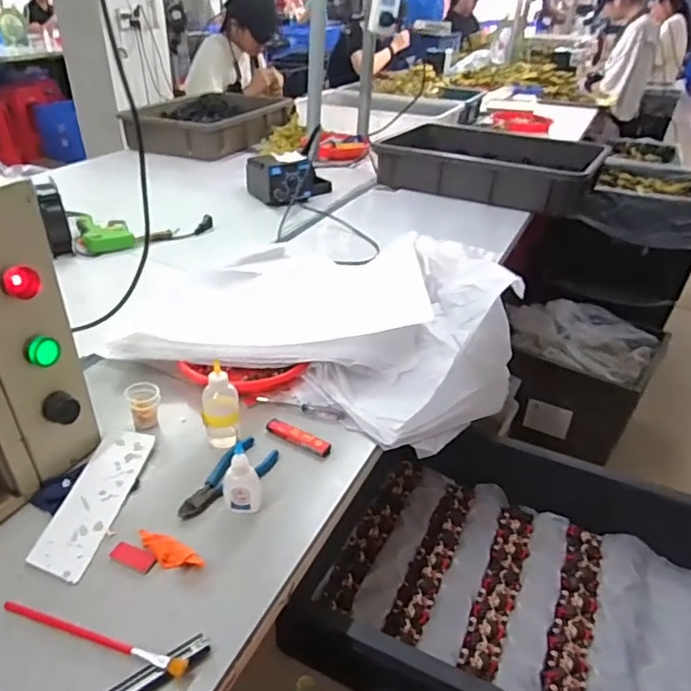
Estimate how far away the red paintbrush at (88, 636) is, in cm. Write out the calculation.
Edge pixels: (4, 609), (187, 672)
True size across the view ≈ 14.9 cm
Size in the image = sqrt((187 - 4)^2 + (672 - 609)^2) = 194 px
Focal length ≈ 540 px
Depth = focal length * true size / size in the image = 540 * 14.9 / 194 = 41.5 cm
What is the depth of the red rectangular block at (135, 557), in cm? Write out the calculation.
Edge pixels: (113, 547), (154, 566)
True size across the view ≈ 4.0 cm
Size in the image = sqrt((154 - 113)^2 + (566 - 547)^2) = 45 px
Depth = focal length * true size / size in the image = 540 * 4.0 / 45 = 48.0 cm
